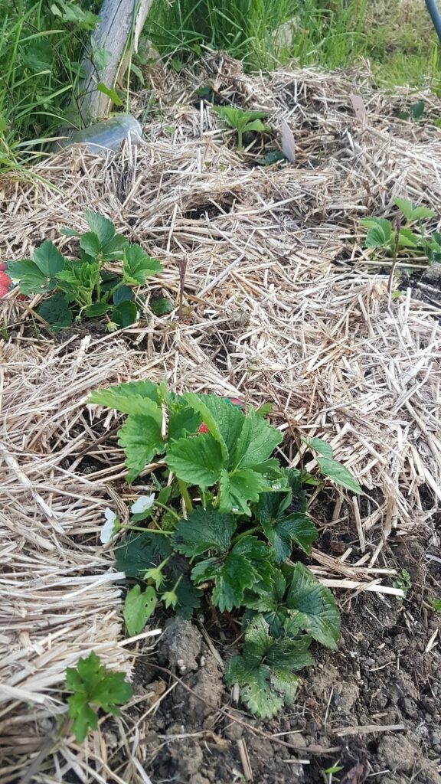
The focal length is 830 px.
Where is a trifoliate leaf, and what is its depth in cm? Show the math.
Position in the image: (265, 671)
Opposite edges: (260, 615), (268, 717)
Apparent span = √((268 - 260)² + (717 - 615)²) = 102 px
True span ≈ 9.7 cm
Depth = focal length · true span / apparent span = 830 · 9.7 / 102 = 78.9 cm
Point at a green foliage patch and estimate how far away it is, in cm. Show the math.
Position in the image: (223, 530)
Opposite edges: (146, 380), (294, 695)
Apparent span = √((294 - 146)² + (695 - 380)²) = 348 px
True span ≈ 34.4 cm
Depth = focal length · true span / apparent span = 830 · 34.4 / 348 = 82.0 cm
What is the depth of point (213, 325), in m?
1.104
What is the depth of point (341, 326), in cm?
114.4
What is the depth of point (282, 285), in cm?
119.7
